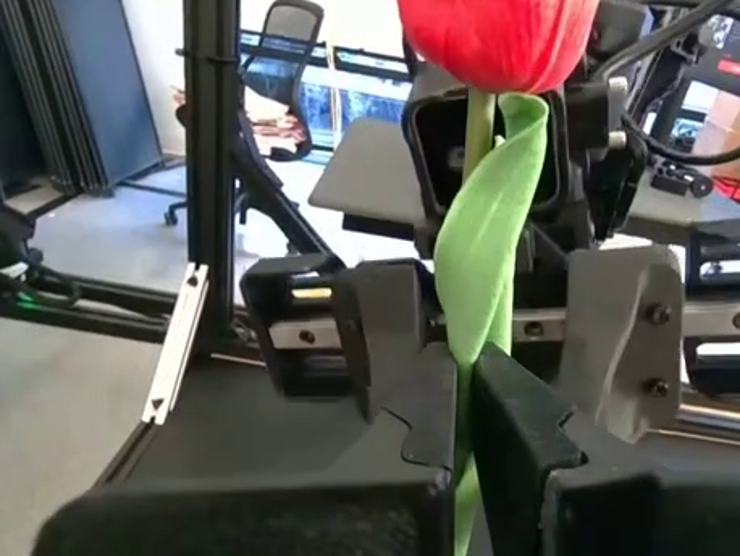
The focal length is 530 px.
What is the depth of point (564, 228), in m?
0.167
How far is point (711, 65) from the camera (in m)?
0.891
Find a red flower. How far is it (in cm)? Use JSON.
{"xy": [501, 33], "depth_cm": 9.3}
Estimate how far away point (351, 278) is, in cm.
15.5
